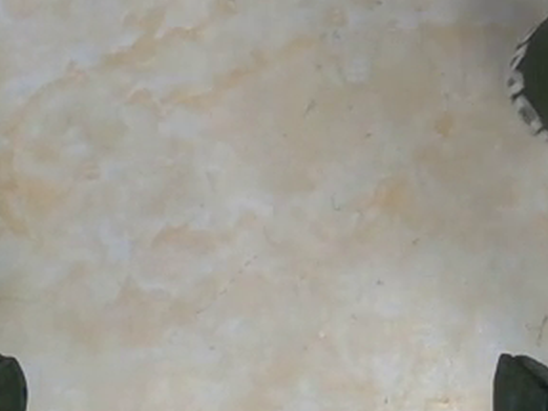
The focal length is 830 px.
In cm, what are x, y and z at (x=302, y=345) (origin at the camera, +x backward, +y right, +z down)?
(-42.4, 1.4, 7.2)

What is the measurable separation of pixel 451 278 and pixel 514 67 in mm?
112

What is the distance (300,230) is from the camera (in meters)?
0.427

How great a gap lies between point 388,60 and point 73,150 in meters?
0.169

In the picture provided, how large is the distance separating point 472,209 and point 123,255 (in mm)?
186

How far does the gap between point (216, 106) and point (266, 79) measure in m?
0.029

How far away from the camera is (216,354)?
416mm

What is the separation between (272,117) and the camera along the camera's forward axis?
16.86 inches

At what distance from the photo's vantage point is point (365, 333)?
43.0 centimetres

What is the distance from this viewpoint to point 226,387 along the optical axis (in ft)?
1.364

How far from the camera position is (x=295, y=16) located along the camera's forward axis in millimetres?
433

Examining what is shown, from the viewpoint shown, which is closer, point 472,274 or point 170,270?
point 170,270

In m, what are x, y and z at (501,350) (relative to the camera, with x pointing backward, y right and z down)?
(-0.443, 0.122, 0.078)

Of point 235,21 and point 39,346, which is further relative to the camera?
point 235,21

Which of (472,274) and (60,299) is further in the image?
(472,274)

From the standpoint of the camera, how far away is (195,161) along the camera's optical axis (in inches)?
16.53

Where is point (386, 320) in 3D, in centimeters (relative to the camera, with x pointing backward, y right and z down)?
(-43.2, 5.9, 6.1)

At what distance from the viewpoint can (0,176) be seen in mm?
403

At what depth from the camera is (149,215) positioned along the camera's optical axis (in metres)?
0.414

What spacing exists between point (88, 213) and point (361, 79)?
0.156 metres

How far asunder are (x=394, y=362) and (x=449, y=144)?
0.390ft
